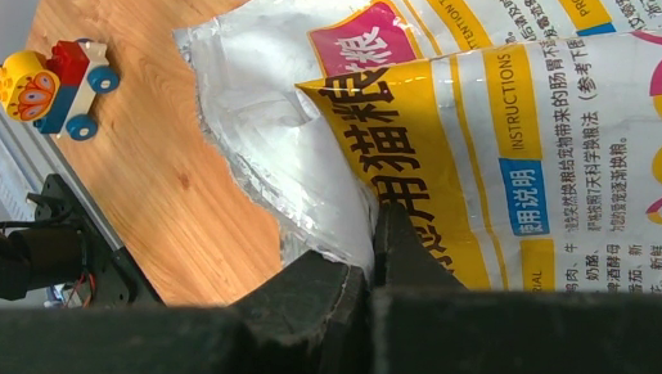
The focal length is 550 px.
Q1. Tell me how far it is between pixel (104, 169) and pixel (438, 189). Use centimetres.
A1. 54.8

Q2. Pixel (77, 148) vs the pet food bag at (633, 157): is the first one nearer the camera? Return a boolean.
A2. False

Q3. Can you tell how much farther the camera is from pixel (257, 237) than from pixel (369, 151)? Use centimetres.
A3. 33.5

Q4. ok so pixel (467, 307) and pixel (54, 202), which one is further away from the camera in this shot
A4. pixel (54, 202)

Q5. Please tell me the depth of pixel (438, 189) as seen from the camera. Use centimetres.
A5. 13.6

